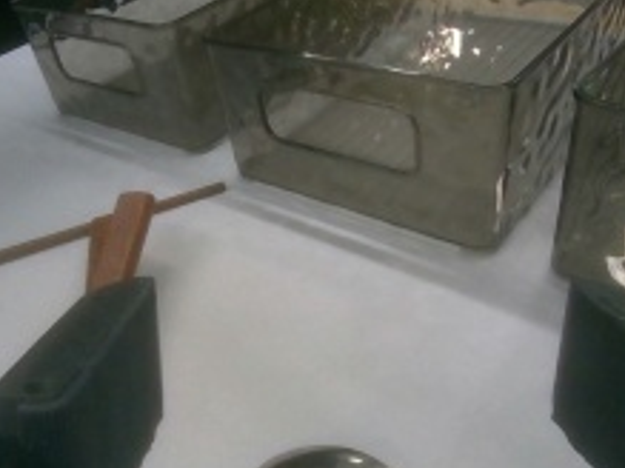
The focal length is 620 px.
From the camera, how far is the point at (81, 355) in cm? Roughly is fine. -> 7 cm
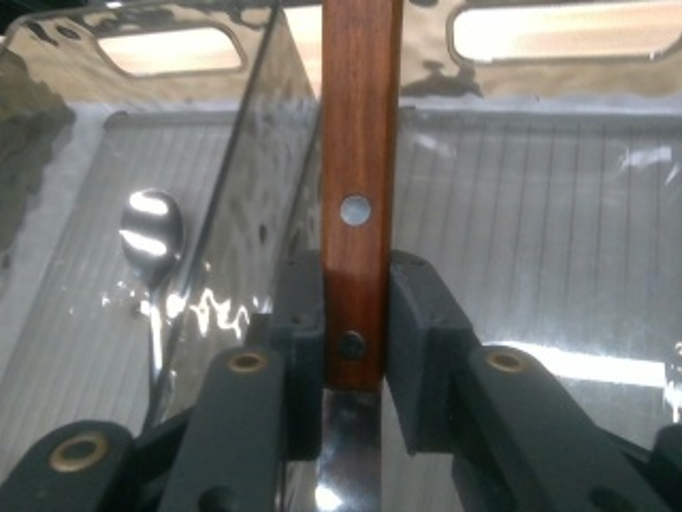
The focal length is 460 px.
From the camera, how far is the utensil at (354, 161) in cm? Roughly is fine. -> 8 cm
